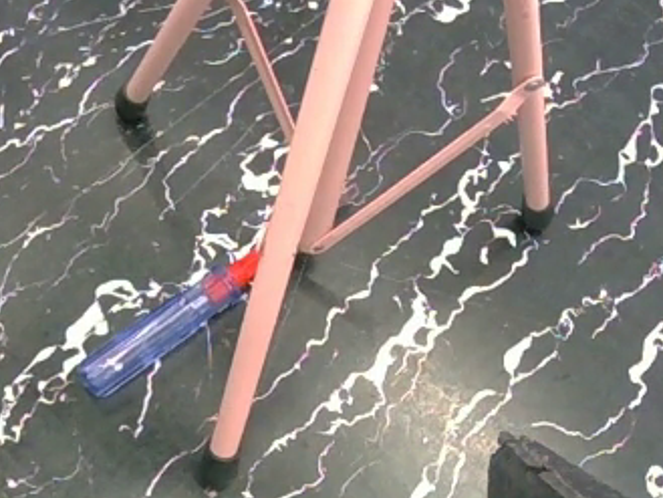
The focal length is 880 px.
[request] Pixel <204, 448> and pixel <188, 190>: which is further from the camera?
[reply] pixel <188, 190>
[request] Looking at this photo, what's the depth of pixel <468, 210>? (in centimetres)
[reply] 54.0
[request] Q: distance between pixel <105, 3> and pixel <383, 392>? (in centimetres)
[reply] 31.4
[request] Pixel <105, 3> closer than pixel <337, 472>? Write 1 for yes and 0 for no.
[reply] 0
